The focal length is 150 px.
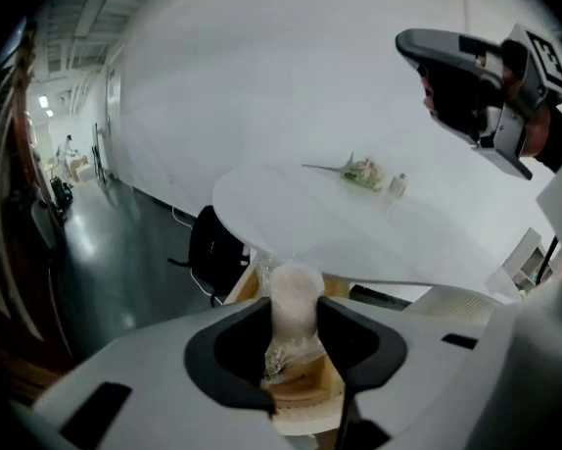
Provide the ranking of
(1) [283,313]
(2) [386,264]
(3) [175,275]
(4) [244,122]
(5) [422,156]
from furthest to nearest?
(3) [175,275] > (4) [244,122] > (5) [422,156] > (2) [386,264] > (1) [283,313]

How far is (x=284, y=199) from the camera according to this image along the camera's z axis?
0.310 meters

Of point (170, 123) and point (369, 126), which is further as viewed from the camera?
point (170, 123)

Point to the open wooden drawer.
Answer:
(301, 398)

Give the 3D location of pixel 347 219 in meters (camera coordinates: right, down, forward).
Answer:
(0.133, -0.012, 0.281)

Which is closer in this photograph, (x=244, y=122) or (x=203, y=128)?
(x=244, y=122)

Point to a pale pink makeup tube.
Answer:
[295,282]

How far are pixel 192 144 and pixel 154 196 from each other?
112.3 cm

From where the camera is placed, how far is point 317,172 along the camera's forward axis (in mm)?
564

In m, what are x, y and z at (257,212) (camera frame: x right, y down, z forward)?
(-0.042, -0.022, 0.256)

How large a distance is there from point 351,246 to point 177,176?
1439mm

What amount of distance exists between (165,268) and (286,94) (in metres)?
1.409

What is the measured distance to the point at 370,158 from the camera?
54.5 cm

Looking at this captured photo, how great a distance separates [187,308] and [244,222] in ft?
3.275

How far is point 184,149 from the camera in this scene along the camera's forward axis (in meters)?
0.944

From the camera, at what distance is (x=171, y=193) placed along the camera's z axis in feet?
4.229

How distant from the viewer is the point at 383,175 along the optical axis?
0.558 m

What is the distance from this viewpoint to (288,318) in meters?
0.100

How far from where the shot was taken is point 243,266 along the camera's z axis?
0.880 metres
